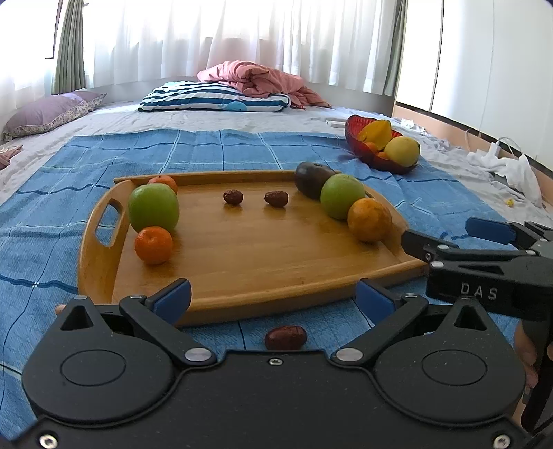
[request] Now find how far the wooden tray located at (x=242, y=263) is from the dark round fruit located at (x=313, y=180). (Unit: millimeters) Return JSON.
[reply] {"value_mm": 171}
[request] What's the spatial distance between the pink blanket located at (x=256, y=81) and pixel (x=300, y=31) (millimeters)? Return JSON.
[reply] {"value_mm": 739}
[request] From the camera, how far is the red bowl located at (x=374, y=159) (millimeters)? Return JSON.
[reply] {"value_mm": 557}
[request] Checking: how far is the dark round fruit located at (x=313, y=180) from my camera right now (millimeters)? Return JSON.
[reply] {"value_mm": 359}
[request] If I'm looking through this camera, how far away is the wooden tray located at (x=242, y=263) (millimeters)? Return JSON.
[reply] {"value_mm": 247}
